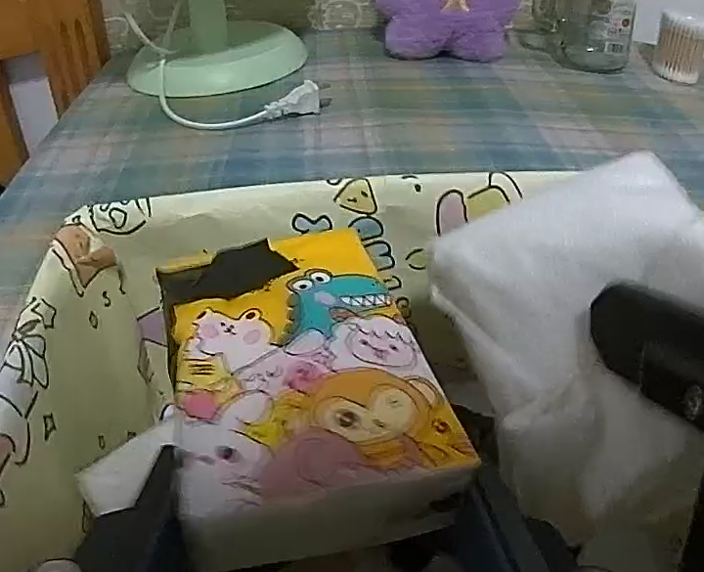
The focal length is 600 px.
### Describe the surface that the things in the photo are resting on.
They are on a table covered with a plaid cloth in blue, green and beige tones.

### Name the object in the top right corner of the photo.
a container of cotton swabs

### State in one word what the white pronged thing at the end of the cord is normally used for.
power

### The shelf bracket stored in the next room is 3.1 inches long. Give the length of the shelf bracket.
3.1 inches

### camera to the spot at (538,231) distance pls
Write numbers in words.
Thirteen centimetres

